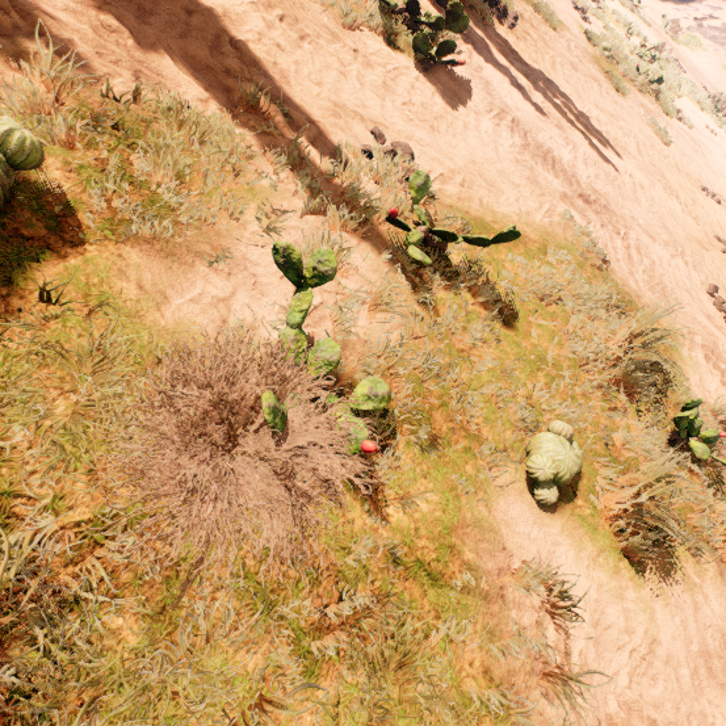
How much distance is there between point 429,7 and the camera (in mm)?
5209

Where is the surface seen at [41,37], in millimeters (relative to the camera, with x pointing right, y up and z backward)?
(-1561, 1578, -1924)

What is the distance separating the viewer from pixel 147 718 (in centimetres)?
108

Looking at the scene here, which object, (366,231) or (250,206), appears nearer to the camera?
(250,206)

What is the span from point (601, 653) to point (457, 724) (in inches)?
37.7

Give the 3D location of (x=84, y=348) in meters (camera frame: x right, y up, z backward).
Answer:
(-0.98, 0.05, -1.43)

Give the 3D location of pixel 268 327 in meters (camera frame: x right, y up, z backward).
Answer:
(-0.45, 0.17, -1.95)

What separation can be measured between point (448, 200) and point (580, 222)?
1981mm

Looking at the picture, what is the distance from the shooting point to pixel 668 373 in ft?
12.1

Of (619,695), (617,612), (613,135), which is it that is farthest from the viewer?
(613,135)

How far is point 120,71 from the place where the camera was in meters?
2.13

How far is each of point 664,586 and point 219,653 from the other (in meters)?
2.56

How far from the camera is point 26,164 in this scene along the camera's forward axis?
142 centimetres

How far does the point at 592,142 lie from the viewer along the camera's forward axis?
5971 mm

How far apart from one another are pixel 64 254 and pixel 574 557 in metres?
2.77

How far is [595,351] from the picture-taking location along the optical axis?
10.5ft

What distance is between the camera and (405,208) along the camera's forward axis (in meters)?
2.83

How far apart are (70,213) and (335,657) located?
1958 millimetres

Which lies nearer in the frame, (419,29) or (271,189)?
(271,189)

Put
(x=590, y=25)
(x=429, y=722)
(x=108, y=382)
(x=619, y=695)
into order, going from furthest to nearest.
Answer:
(x=590, y=25) → (x=619, y=695) → (x=429, y=722) → (x=108, y=382)

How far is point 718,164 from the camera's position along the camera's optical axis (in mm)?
10275

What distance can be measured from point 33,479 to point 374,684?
1290mm

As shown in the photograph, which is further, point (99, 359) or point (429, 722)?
point (429, 722)
